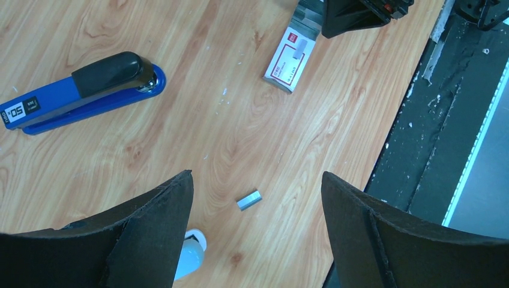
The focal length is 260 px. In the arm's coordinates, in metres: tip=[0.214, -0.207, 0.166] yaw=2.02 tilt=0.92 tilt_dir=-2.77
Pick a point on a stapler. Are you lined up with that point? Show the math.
Stapler: at (120, 80)
Where the gripper would land, going straight down: (242, 165)
Offset right in the picture ≈ -0.114 m
Offset up in the picture ≈ 0.076 m
Picture right, in the arm's axes = (cos(yaw), sin(yaw)) = (cos(2.02), sin(2.02)) = (-0.434, 0.901)
Picture up, in the arm's axes = (-sin(yaw), cos(yaw)) = (-0.901, -0.434)
Move = offset right * picture right + offset up * picture up = -0.114 * (-0.434, 0.901) + 0.076 * (-0.901, -0.434) = (-0.019, -0.136) m
New position = tip + move = (0.214, -0.207) + (-0.019, -0.136) = (0.195, -0.343) m
Length of the move = sqrt((-0.019)^2 + (-0.136)^2) = 0.137 m
Lined up (within 0.02 m)? 0.137 >= 0.02, so no
